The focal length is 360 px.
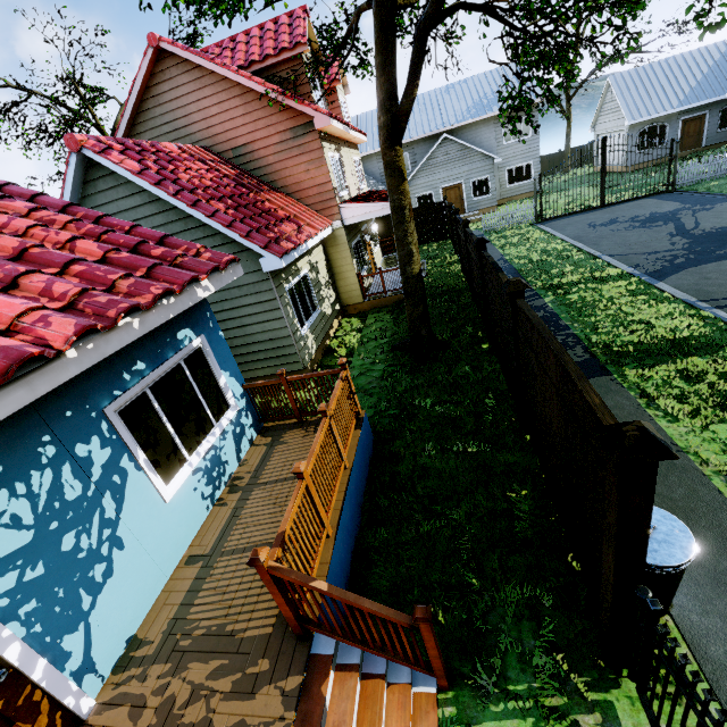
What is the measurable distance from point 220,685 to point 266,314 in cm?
729

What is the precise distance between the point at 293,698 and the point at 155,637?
5.68 feet

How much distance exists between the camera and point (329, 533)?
423cm

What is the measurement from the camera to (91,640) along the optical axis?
11.1 feet

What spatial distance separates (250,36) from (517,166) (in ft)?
75.9

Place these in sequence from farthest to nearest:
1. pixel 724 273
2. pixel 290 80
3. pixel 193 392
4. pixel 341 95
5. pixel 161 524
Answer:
pixel 341 95 > pixel 290 80 > pixel 724 273 > pixel 193 392 > pixel 161 524

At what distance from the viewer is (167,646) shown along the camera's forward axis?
3588mm

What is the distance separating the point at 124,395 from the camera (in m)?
4.09

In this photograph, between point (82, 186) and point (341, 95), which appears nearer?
point (82, 186)

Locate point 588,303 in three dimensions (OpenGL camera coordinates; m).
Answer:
(6.13, 1.62, -9.88)

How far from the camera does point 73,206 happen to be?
5.43 m

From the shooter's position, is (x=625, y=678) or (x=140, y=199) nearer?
(x=625, y=678)

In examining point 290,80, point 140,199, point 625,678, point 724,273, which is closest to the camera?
point 625,678

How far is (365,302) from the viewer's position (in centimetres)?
1389

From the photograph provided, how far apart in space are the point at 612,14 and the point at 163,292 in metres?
9.65

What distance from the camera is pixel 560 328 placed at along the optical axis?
9.05 m

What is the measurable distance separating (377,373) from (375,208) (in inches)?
248

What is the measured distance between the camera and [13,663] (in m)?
2.79

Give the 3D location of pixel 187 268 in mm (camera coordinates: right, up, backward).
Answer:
(-2354, 1272, -4875)

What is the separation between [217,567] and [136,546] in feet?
2.97

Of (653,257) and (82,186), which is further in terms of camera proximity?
(653,257)

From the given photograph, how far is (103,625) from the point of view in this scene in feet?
11.5

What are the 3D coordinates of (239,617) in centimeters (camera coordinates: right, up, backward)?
(-125, -256, -367)
